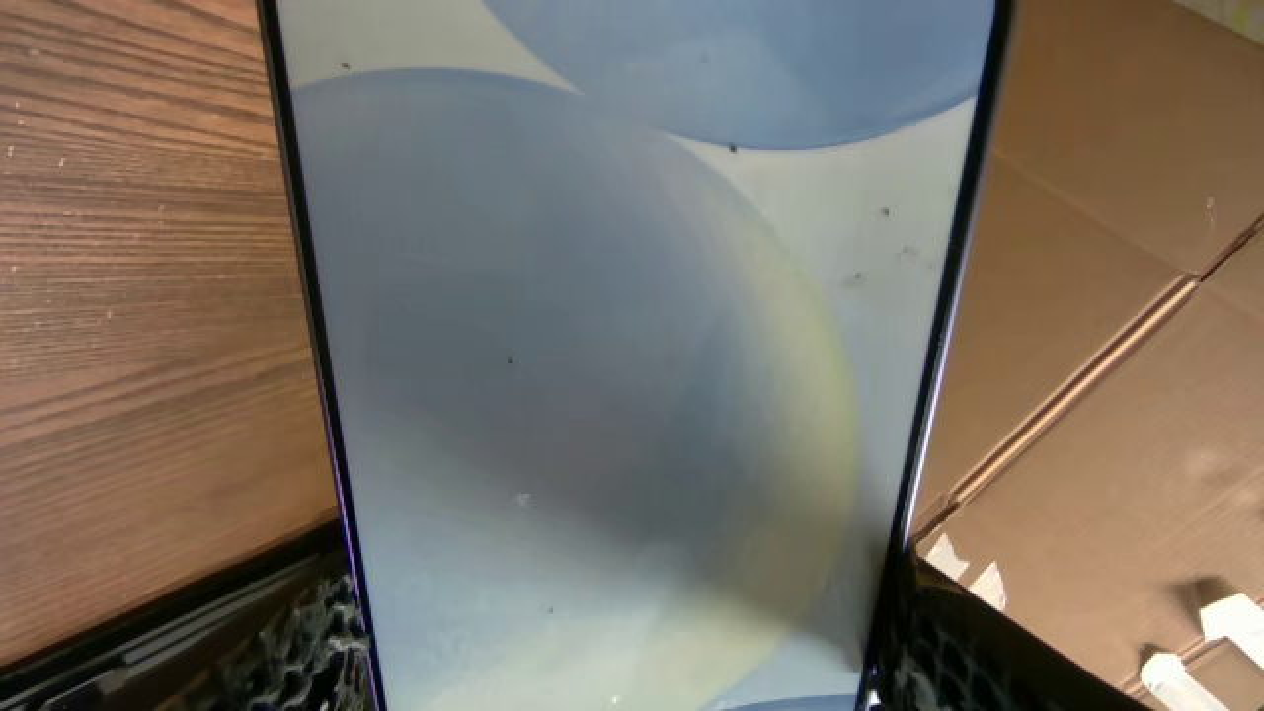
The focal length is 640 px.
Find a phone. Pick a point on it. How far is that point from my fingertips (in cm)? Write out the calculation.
Where the fingertips would meet: pixel (627, 583), depth ≈ 9.5 cm
Phone: pixel (634, 194), depth ≈ 7.0 cm
Ahead = object depth − fingertip depth = 7.0 − 9.5 = -2.5 cm
Right of the fingertips ≈ 0.1 cm
Down from the fingertips ≈ -5.1 cm
Total distance = √(ahead² + right² + down²) = √((-2.5)² + 0.1² + (-5.1)²) = 5.7 cm
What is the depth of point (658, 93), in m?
0.07
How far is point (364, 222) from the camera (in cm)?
7.0
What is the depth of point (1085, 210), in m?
0.76
